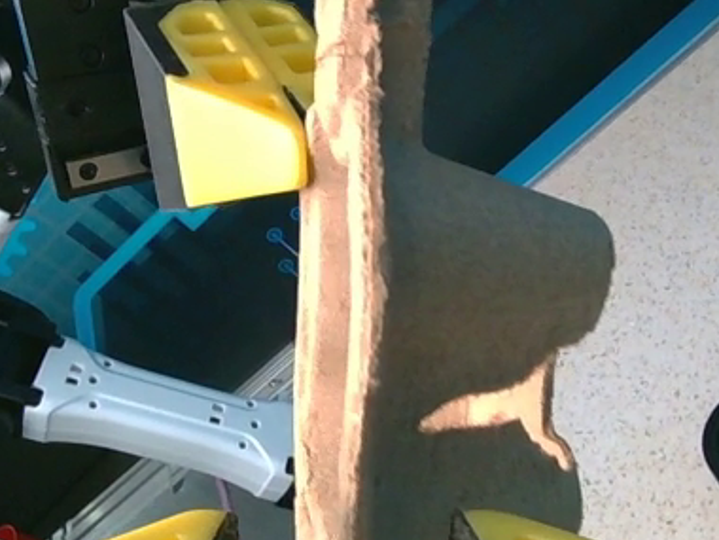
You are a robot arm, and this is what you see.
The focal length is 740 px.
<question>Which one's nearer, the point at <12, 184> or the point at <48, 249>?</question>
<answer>point at <12, 184></answer>
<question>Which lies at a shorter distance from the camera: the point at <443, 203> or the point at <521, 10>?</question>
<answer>point at <443, 203></answer>
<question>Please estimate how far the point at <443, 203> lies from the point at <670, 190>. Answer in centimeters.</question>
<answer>63.5</answer>
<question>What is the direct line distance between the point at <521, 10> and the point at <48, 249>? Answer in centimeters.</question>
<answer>55.7</answer>
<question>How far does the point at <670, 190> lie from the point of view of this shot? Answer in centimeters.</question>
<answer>67.7</answer>
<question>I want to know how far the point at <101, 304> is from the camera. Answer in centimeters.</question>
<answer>81.8</answer>
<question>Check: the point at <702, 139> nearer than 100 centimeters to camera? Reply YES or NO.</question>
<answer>YES</answer>
